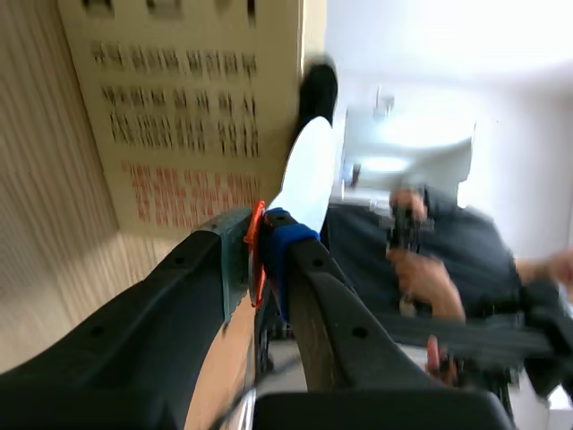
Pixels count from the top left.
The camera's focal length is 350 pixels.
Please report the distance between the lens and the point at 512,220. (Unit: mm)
2536

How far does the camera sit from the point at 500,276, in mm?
959

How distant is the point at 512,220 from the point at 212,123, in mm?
2899

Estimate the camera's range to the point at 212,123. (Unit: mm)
154

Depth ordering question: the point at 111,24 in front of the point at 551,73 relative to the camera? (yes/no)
yes

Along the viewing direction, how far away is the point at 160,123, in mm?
159

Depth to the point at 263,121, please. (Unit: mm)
149

